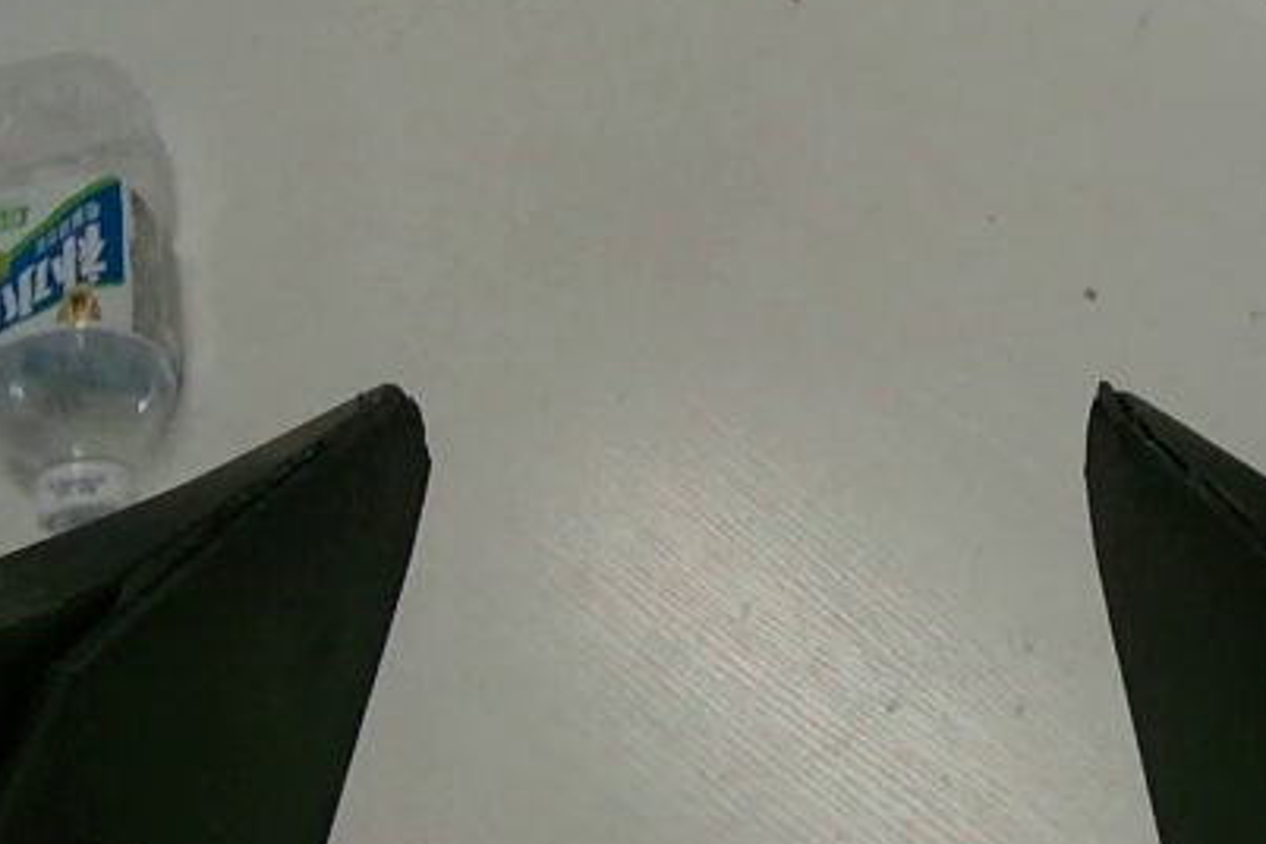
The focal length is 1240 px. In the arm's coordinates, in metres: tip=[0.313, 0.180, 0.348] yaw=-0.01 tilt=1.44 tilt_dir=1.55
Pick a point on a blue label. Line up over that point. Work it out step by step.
Blue label: pixel (55, 275)
Where the gripper would land: (738, 822)
Gap right in the image: about -0.258 m
Gap up in the image: about 0.171 m
Image right, in the arm's axes = (cos(yaw), sin(yaw)) = (cos(-0.01), sin(-0.01)) = (1.000, -0.010)
Image up, in the arm's axes = (-sin(yaw), cos(yaw)) = (0.010, 1.000)
Move = gap right * image right + gap up * image up = -0.258 * (1.000, -0.010) + 0.171 * (0.010, 1.000) = (-0.256, 0.174) m
Target = tip + move = (0.313, 0.180) + (-0.256, 0.174) = (0.057, 0.354) m
Length of the move = sqrt((-0.256)^2 + 0.174^2) = 0.310 m
Lined up to begin with (within 0.02 m)? 0.310 >= 0.02, so no
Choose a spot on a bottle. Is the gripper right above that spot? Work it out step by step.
Bottle: pixel (74, 363)
Where the gripper would land: (738, 822)
Gap right in the image: about -0.243 m
Gap up in the image: about 0.139 m
Image right, in the arm's axes = (cos(yaw), sin(yaw)) = (cos(-0.01), sin(-0.01)) = (1.000, -0.010)
Image up, in the arm's axes = (-sin(yaw), cos(yaw)) = (0.010, 1.000)
Move = gap right * image right + gap up * image up = -0.243 * (1.000, -0.010) + 0.139 * (0.010, 1.000) = (-0.242, 0.141) m
Target = tip + move = (0.313, 0.180) + (-0.242, 0.141) = (0.071, 0.321) m
Length of the move = sqrt((-0.242)^2 + 0.141^2) = 0.280 m
Lined up (within 0.02 m)? 0.280 >= 0.02, so no
